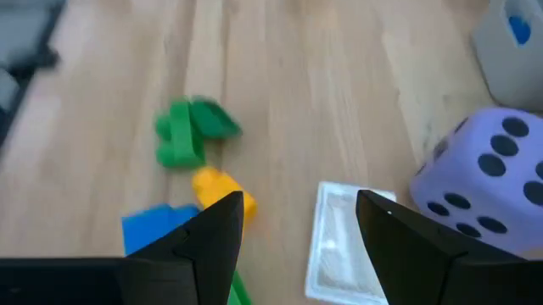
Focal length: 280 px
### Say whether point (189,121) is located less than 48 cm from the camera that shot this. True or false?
true

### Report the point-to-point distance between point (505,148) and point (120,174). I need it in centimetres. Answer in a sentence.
The straight-line distance between point (505,148) and point (120,174) is 31.5 cm.

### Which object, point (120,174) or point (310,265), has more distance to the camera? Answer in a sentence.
Between point (310,265) and point (120,174), the one that lies farther from the camera is point (120,174).

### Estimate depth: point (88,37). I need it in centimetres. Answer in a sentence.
The depth at point (88,37) is 34.8 cm.

